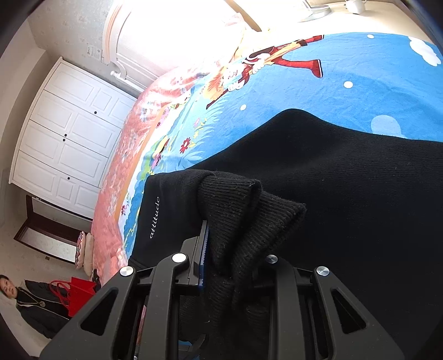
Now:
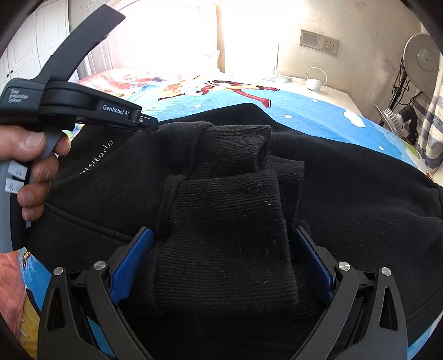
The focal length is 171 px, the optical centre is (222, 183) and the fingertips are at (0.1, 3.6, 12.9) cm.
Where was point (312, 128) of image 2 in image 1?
[383, 98]
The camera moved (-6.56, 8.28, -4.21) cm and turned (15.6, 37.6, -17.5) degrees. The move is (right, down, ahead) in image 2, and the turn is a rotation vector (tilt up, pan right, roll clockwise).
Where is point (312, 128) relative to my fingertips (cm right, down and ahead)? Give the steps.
Match in image 1: (383, 98)
Lens distortion: too large to triangulate
Depth ≈ 23.8 cm
Right of the camera ≈ 14.5 cm
Down from the camera ≈ -8.9 cm
Offset = (right, down, depth) − fingertips = (14.5, -8.9, 23.8) − (0.1, 3.6, 12.9) = (14.4, -12.5, 10.9) cm
Would the fingertips close on that exact spot? no
